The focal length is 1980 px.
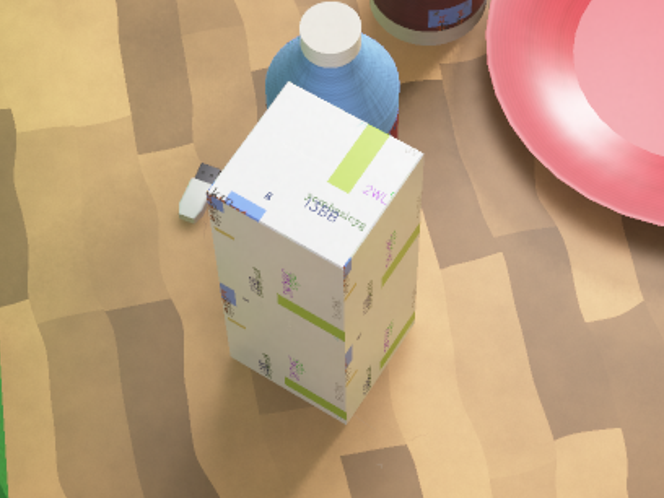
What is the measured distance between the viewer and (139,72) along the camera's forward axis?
45.61 inches

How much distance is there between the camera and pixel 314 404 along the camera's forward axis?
1061mm

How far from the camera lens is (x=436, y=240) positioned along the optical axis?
1107 millimetres

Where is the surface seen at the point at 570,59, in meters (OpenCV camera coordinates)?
(0.137, -0.109, 1.152)

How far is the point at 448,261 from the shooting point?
1.101 metres

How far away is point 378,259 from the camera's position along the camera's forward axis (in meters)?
0.937

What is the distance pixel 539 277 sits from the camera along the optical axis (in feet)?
3.597

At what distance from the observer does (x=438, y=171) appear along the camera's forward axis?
112.6cm

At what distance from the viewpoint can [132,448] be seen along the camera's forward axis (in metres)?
1.055

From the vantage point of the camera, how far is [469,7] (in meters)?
1.142
